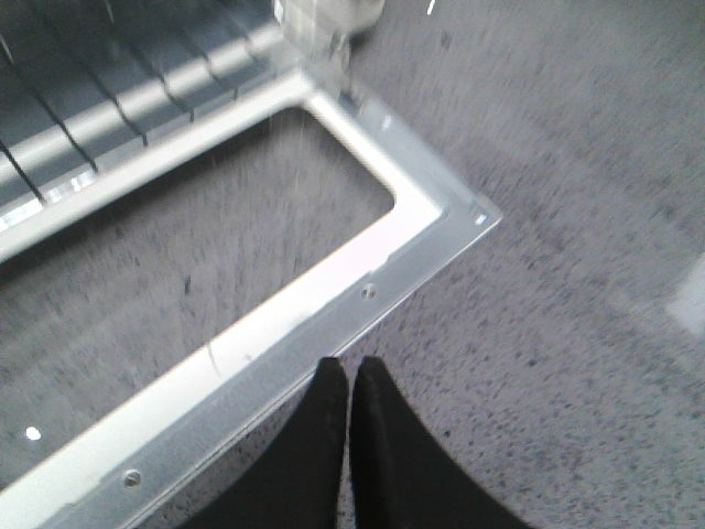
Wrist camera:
> From where this photo was taken, how far away is the spot at (261, 445) (centimeters)? Just the number.
24.5
> From where this photo was taken, how far away is the spot at (641, 173) (centimeters)? Just the number.
35.0
> From where this photo was taken, how far away is the spot at (561, 294) (centimeters)? Just the number.
29.8
> From where this photo was taken, how far away is the spot at (419, 352) (centimeters)? Just the number.
27.5
> From where this photo was taken, how far away is the spot at (610, 370) (centimeters)? Just the number.
27.7
> From where this photo was taken, how far away is the spot at (641, 500) (centimeters)? Just the number.
24.5
